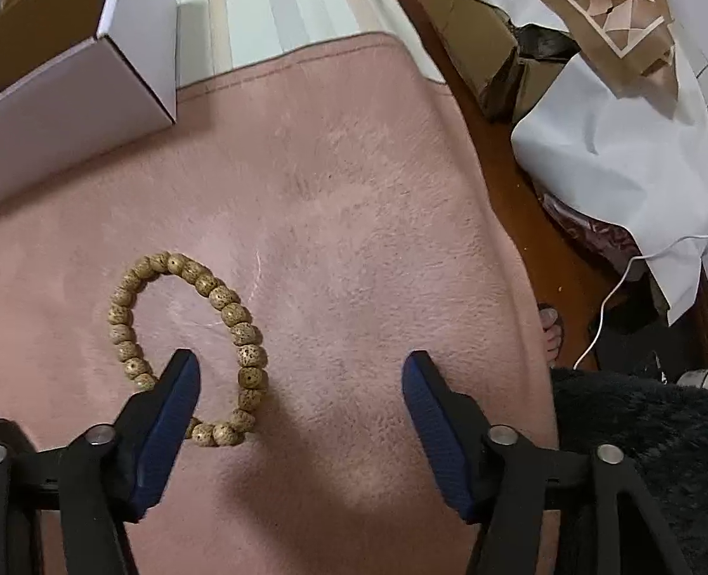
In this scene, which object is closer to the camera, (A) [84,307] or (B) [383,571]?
(B) [383,571]

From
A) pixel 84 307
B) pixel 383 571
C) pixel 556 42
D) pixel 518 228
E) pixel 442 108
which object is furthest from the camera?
pixel 518 228

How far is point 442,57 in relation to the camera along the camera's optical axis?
696 mm

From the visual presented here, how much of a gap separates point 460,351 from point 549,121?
1.722 ft

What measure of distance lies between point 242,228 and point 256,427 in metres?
0.083

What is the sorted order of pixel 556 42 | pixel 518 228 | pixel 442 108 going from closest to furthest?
pixel 442 108, pixel 556 42, pixel 518 228

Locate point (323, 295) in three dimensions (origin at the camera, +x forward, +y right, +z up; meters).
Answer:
(0.154, -0.012, -0.003)

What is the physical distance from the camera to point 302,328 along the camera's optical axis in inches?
5.96

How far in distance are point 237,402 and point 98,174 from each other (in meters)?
0.144

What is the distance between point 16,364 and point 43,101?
14.3 cm

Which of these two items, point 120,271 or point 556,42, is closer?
point 120,271

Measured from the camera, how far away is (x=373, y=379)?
0.146m

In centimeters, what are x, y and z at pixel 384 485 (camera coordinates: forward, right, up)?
(13.8, 1.4, -7.7)

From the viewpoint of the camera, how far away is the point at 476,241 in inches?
6.12

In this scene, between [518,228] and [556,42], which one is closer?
[556,42]

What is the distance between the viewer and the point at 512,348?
148mm

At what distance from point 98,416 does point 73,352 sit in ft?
0.114

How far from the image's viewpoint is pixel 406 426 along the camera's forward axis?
0.142 metres

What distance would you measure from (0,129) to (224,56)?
0.131 meters

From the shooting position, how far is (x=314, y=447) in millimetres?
142

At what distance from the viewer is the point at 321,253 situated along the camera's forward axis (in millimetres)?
157

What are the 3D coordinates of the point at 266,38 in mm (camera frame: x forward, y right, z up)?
(184, -45, 139)

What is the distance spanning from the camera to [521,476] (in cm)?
6.6
